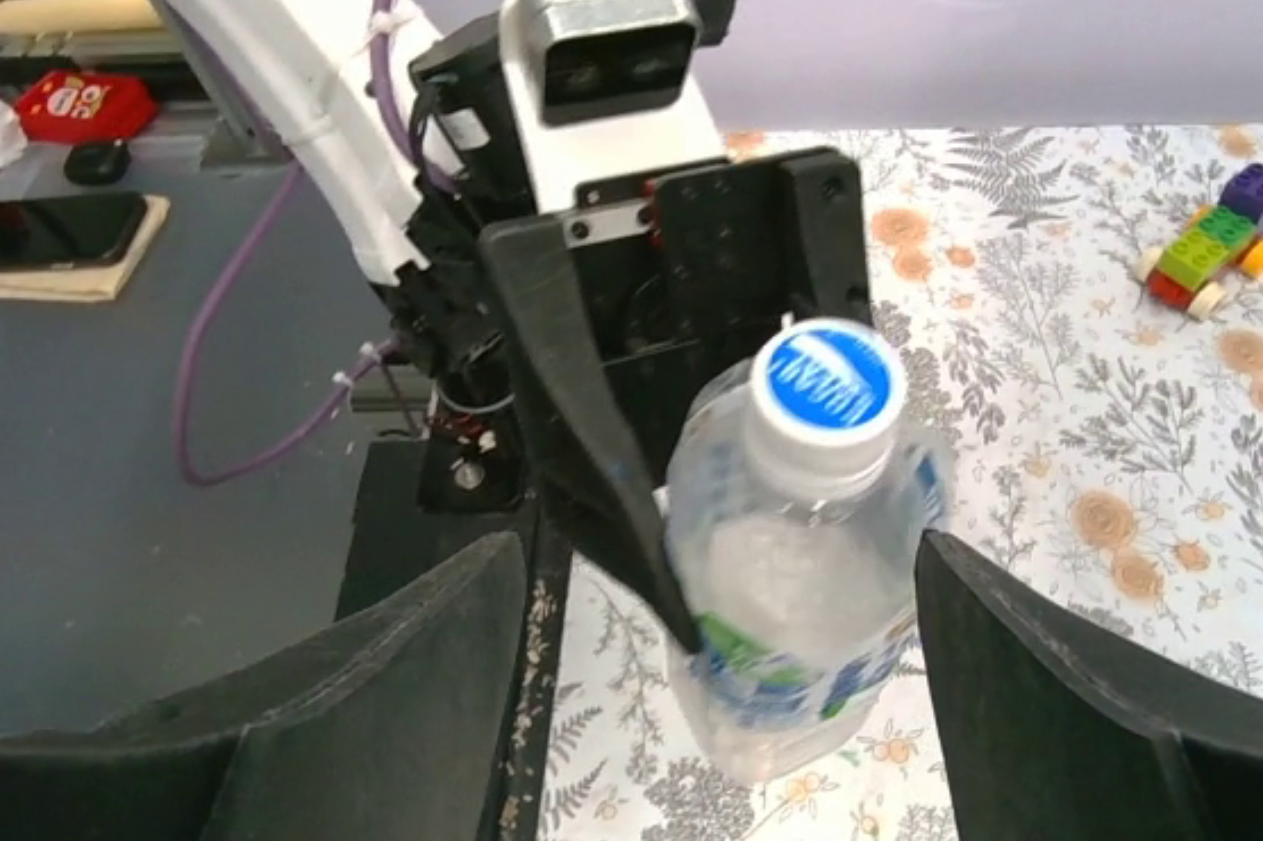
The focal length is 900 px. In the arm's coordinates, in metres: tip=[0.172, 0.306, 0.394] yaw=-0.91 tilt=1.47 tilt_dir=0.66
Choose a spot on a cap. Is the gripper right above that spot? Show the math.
Cap: pixel (825, 405)
Spot straight below the gripper: (737, 737)
Gap right in the picture: about 0.019 m
Gap up in the picture: about 0.029 m
Picture right, in the arm's axes = (cos(yaw), sin(yaw)) = (cos(-0.91), sin(-0.91)) = (0.614, -0.790)
Picture up, in the arm's axes = (-sin(yaw), cos(yaw)) = (0.790, 0.614)
Move = gap right * picture right + gap up * picture up = 0.019 * (0.614, -0.790) + 0.029 * (0.790, 0.614) = (0.035, 0.003) m
Target = tip + move = (0.172, 0.306) + (0.035, 0.003) = (0.207, 0.309) m
Length of the move = sqrt(0.035^2 + 0.003^2) = 0.035 m
Lined up (within 0.02 m)? 0.035 >= 0.02, so no
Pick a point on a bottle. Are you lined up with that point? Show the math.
Bottle: pixel (805, 496)
Spot straight below the gripper: (737, 737)
Gap right in the picture: about 0.016 m
Gap up in the picture: about 0.022 m
Picture right, in the arm's axes = (cos(yaw), sin(yaw)) = (cos(-0.91), sin(-0.91)) = (0.614, -0.790)
Picture up, in the arm's axes = (-sin(yaw), cos(yaw)) = (0.790, 0.614)
Move = gap right * picture right + gap up * picture up = 0.016 * (0.614, -0.790) + 0.022 * (0.790, 0.614) = (0.027, 0.001) m
Target = tip + move = (0.172, 0.306) + (0.027, 0.001) = (0.199, 0.307) m
Length of the move = sqrt(0.027^2 + 0.001^2) = 0.027 m
Lined up (within 0.02 m)? 0.027 >= 0.02, so no
